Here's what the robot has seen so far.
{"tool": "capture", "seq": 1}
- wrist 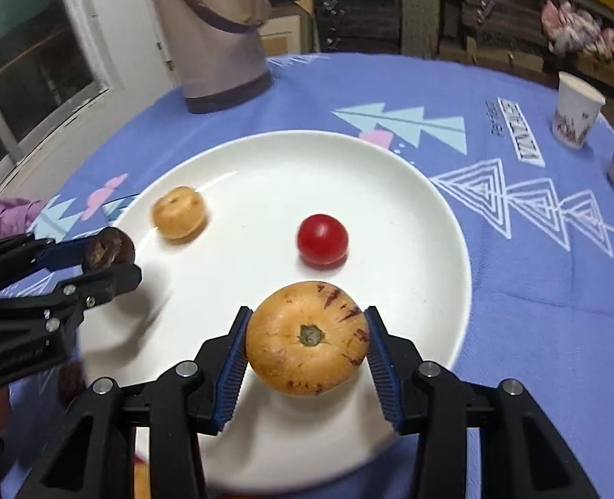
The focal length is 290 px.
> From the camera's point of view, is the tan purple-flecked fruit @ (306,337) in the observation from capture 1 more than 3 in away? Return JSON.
{"answer": true}
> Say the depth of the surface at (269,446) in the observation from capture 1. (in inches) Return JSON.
{"answer_in": 4.6}
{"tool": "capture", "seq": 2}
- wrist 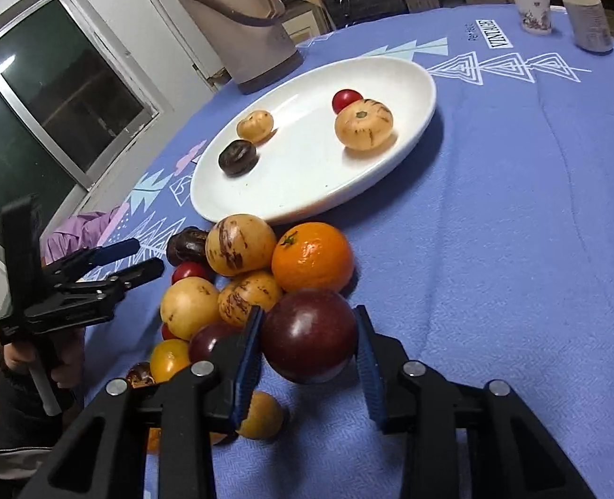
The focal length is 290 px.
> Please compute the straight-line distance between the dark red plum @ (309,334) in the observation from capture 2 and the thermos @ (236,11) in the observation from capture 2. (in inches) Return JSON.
{"answer_in": 21.4}
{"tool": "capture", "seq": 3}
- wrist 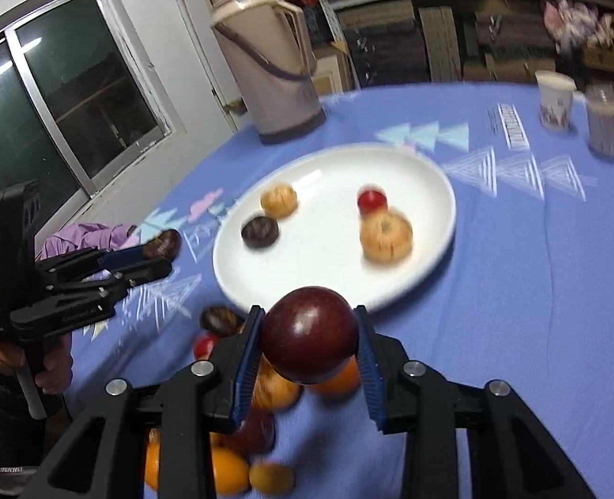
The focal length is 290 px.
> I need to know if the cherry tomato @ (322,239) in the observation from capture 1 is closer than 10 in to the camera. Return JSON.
{"answer": true}
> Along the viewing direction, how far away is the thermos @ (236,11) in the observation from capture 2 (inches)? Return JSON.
{"answer_in": 14.7}
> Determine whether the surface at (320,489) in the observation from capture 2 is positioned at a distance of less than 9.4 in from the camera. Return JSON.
{"answer": true}
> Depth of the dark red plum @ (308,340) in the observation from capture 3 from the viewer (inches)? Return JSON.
{"answer_in": 3.9}
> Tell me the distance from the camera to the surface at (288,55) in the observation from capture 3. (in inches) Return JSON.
{"answer_in": 18.4}
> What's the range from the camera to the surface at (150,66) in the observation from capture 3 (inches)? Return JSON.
{"answer_in": 43.8}
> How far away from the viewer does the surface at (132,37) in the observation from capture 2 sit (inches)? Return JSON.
{"answer_in": 38.8}
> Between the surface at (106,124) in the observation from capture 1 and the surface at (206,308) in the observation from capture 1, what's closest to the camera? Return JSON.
{"answer": "surface at (206,308) in the observation from capture 1"}
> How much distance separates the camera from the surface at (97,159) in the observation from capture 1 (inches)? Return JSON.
{"answer_in": 14.9}
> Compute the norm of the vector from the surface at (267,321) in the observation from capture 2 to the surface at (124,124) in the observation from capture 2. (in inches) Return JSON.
{"answer_in": 63.2}
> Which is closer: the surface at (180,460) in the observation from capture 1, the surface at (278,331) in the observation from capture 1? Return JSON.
{"answer": "surface at (180,460) in the observation from capture 1"}
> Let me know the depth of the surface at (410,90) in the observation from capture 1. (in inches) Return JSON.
{"answer_in": 13.8}
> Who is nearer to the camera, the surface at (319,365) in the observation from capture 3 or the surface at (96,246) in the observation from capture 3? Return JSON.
{"answer": "surface at (319,365) in the observation from capture 3"}
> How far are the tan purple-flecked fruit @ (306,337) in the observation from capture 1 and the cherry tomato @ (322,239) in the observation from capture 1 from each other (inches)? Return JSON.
{"answer_in": 3.1}
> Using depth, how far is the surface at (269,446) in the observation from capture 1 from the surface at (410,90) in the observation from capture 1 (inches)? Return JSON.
{"answer_in": 17.0}
